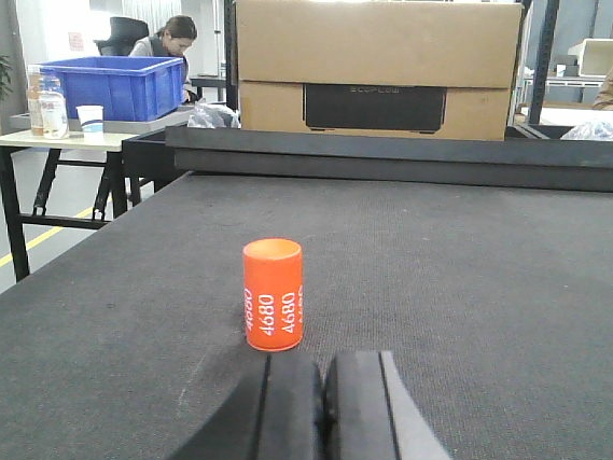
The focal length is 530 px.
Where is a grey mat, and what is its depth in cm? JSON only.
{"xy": [499, 301], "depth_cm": 51.4}
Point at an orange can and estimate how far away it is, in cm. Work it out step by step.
Location: (274, 294)
Endpoints: (243, 295), (301, 294)
Size in the image = √((301 − 243)² + (295 − 294)²) = 58 px
Real size ≈ 4.5 cm
Depth = focal length × real size ÷ size in the image = 530 × 4.5 ÷ 58 = 41.1 cm
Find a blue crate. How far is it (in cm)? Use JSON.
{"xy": [113, 86], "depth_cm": 152.6}
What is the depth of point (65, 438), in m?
0.33
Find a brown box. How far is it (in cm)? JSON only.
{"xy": [376, 67], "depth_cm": 89.5}
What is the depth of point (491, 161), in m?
0.90
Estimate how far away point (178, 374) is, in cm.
39.1
